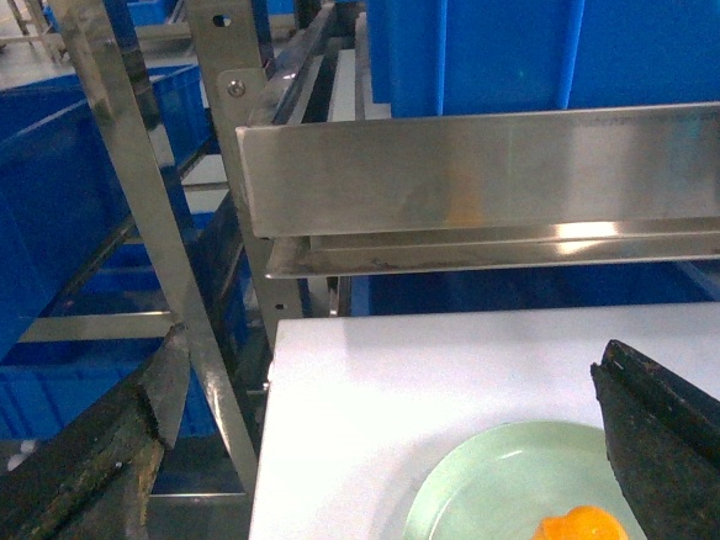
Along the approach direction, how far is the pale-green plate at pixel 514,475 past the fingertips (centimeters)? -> 10.2 centimeters.
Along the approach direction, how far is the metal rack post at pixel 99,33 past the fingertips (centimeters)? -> 29.1 centimeters.
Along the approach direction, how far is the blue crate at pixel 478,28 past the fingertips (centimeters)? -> 19.3 centimeters.
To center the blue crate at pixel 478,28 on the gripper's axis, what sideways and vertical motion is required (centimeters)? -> Right: 6.1 centimeters and up: 4.2 centimeters.
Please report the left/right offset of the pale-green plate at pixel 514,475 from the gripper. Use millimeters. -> Right: 92 millimeters.
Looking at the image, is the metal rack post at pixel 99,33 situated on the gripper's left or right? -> Left.
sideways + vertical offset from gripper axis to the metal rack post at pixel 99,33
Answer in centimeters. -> Left: 17.3 centimeters and up: 2.9 centimeters.
